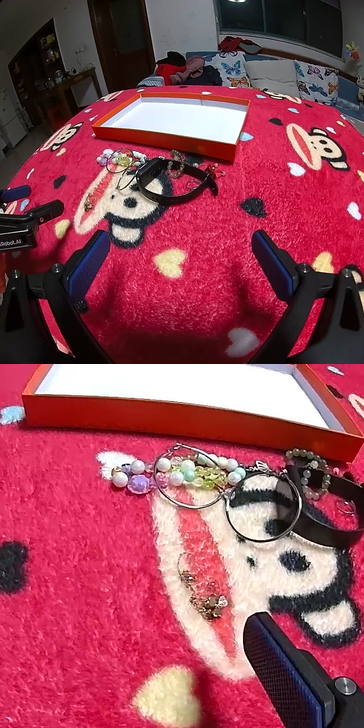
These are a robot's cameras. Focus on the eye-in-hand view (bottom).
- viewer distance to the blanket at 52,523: 18.2 centimetres
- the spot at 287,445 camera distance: 26.1 centimetres
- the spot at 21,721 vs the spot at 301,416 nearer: the spot at 21,721
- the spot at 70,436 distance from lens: 23.3 centimetres
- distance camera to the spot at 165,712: 13.3 centimetres
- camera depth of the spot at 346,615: 17.9 centimetres
